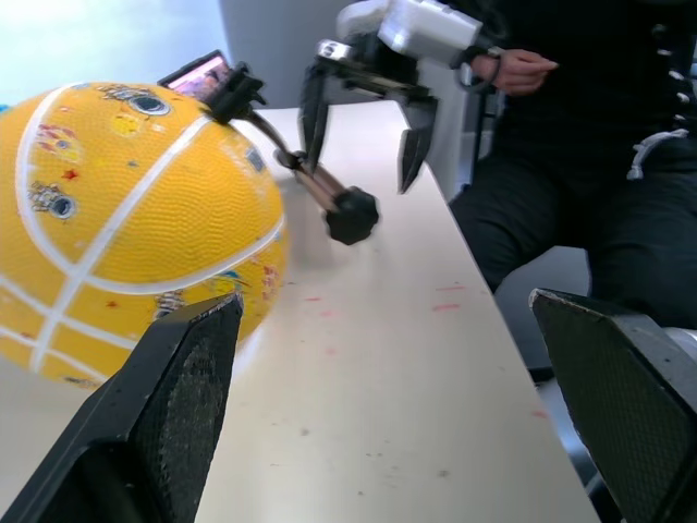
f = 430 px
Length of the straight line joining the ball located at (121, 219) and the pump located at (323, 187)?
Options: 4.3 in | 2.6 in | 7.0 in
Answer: 7.0 in
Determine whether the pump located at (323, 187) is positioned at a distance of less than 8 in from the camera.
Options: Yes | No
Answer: No
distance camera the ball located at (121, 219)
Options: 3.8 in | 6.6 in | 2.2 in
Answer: 6.6 in
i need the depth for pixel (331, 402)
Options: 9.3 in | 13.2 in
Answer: 9.3 in
